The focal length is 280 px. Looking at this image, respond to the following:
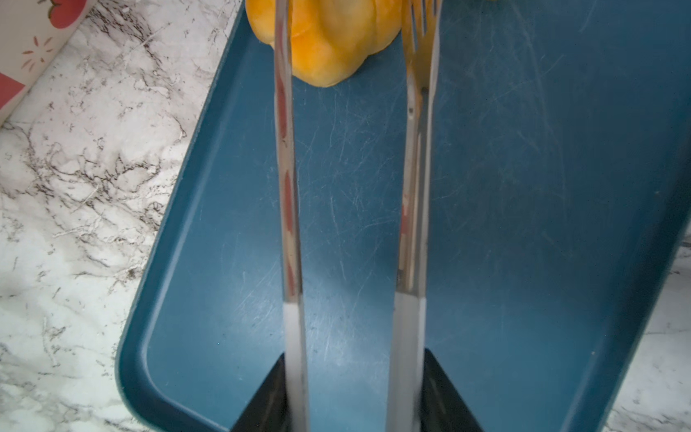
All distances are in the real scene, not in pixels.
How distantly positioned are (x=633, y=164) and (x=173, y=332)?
0.292m

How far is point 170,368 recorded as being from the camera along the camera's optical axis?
18.0 cm

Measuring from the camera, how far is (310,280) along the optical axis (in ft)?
0.554

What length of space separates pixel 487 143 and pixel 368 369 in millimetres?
144

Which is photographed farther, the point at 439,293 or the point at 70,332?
the point at 70,332

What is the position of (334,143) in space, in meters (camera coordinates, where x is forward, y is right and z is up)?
(0.166, -0.006, 0.041)

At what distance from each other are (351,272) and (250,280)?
0.205 feet

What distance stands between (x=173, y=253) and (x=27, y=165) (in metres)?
0.120

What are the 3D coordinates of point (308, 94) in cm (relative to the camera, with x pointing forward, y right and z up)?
(16.8, -2.2, 6.9)

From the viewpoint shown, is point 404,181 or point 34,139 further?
point 34,139

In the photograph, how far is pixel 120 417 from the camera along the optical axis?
0.188m

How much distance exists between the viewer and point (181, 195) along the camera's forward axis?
0.172 metres

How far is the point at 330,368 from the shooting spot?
16.9 cm

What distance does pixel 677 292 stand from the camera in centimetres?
15.6

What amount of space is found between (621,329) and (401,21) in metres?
0.203

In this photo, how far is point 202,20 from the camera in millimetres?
180

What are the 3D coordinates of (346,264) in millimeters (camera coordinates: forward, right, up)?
(167, 1, -27)

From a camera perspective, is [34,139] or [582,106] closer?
[582,106]

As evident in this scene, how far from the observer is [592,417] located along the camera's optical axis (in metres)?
0.152

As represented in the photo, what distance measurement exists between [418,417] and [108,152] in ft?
0.747

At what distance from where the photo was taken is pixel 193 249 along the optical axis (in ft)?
0.581
